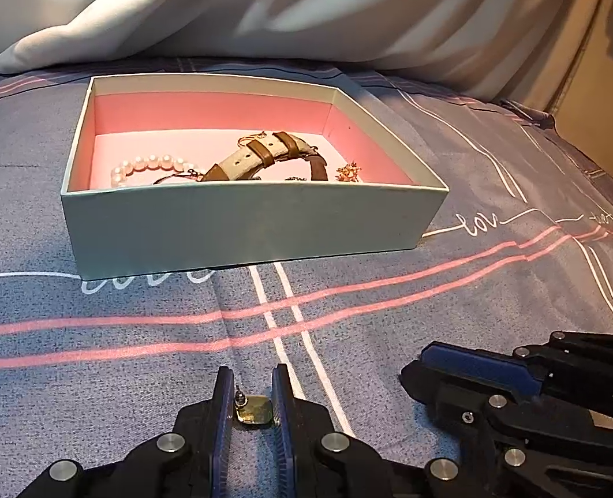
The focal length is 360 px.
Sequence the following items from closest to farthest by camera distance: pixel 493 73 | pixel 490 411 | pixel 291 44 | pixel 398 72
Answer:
pixel 490 411
pixel 291 44
pixel 398 72
pixel 493 73

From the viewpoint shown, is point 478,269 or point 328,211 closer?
point 328,211

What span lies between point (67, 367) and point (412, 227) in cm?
19.1

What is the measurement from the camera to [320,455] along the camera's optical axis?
0.237ft

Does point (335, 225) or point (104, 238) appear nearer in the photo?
point (104, 238)

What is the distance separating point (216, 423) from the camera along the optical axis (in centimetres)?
8.2

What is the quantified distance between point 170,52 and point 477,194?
1.233 feet

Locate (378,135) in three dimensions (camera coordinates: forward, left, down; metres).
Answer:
(0.246, -0.054, -0.083)

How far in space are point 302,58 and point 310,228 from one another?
0.356 metres

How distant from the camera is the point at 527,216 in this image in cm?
30.1

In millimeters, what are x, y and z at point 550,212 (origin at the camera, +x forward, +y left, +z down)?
(345, -291, -50)

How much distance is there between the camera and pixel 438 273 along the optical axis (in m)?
0.208

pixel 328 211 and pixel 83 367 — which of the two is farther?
pixel 328 211

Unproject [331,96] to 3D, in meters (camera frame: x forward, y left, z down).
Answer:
(0.286, -0.024, -0.132)

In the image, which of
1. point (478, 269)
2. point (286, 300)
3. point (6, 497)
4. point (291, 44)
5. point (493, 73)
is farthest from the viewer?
point (493, 73)

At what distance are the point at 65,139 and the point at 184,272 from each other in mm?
159

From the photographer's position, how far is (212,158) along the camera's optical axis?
0.235m

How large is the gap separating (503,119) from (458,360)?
629 millimetres

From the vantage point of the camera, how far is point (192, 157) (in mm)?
230

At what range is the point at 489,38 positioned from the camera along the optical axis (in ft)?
1.617

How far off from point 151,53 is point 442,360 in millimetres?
437

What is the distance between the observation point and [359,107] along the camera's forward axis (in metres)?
0.261

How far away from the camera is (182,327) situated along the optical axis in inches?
5.36
